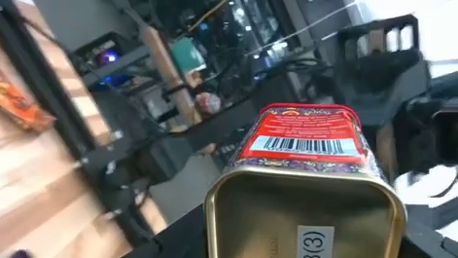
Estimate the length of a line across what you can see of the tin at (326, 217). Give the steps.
Real size ≈ 4.9 cm
Opposite edges: (206, 217), (405, 217)
Apparent size = 405 - 206 = 199 px
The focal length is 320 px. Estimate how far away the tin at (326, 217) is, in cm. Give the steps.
Depth = focal length * real size / apparent size = 320 * 4.9 / 199 = 7.9 cm
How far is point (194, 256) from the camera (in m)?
0.074
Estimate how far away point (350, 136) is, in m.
0.100
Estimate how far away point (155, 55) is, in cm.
178.1
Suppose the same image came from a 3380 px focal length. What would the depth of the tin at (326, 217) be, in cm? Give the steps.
Depth = focal length * real size / apparent size = 3380 * 4.9 / 199 = 83.2 cm
